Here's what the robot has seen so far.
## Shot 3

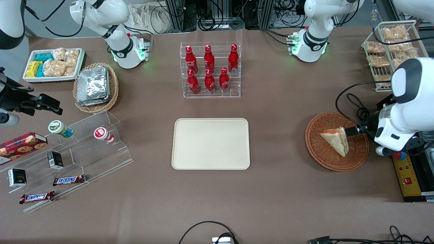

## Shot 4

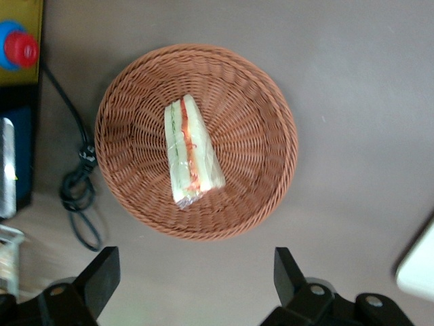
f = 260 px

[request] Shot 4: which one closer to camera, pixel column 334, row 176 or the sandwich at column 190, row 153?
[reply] The closer one is the sandwich at column 190, row 153.
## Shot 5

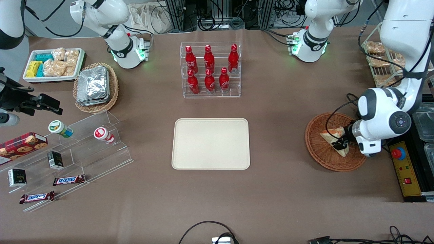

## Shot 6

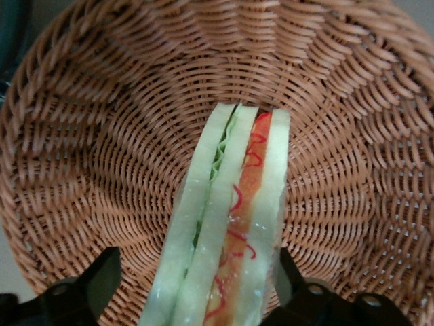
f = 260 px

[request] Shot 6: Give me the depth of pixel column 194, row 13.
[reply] The camera is 143 millimeters from pixel column 194, row 13.
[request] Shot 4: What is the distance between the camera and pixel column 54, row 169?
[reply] Maybe 465 millimeters.
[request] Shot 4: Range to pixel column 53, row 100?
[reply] Somewhere near 422 millimeters.
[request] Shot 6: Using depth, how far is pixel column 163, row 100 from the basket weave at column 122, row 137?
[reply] Approximately 41 millimeters.
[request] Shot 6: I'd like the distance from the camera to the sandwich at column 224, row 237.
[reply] Approximately 123 millimeters.
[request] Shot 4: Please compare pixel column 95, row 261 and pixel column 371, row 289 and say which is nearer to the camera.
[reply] Pixel column 95, row 261 is in front.
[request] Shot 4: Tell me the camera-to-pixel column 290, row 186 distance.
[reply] Close to 440 millimeters.
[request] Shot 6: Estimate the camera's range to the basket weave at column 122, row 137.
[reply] Its depth is about 193 millimeters.
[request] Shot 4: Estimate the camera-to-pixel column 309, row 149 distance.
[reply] I'd say 414 millimeters.
